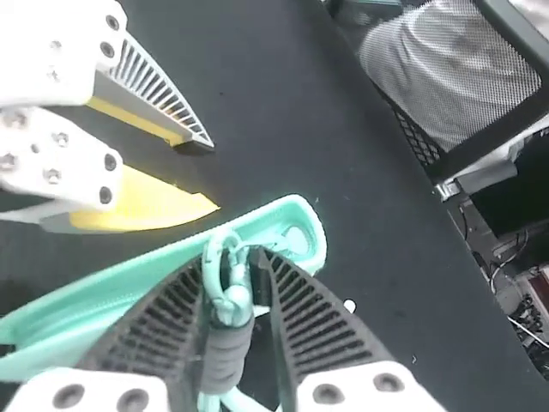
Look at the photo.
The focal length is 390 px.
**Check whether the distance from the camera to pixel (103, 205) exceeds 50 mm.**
yep

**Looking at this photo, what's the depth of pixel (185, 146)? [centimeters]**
19.1 cm.

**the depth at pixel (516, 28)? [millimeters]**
Estimated at 469 mm.

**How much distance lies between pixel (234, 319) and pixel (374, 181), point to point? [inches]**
About 15.2 in.

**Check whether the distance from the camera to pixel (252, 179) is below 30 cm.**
nope

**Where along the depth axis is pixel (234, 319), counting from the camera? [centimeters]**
It's 12.1 cm away.

